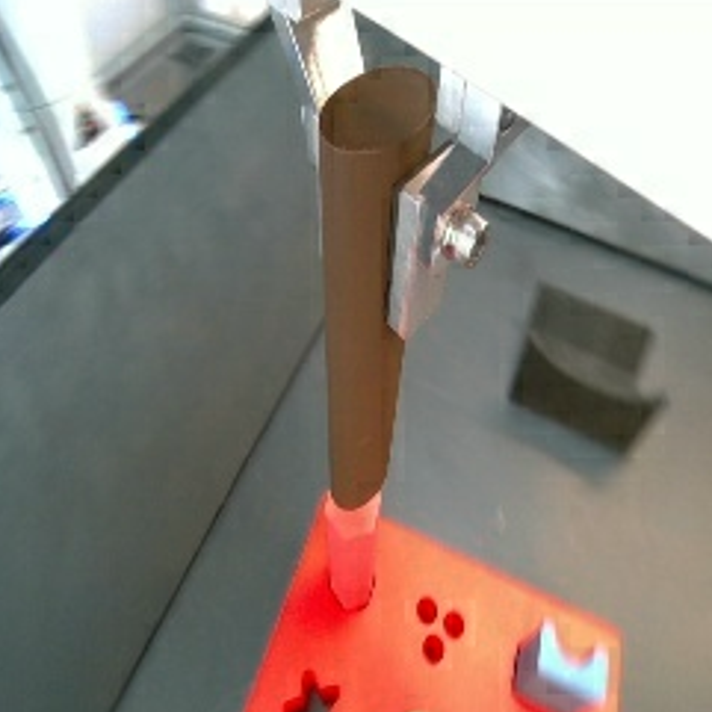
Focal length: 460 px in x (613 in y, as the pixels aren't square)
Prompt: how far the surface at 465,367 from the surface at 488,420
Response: 5.4 centimetres

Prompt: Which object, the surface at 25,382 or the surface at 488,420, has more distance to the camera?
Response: The surface at 488,420

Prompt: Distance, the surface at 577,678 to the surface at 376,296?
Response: 23.3 centimetres

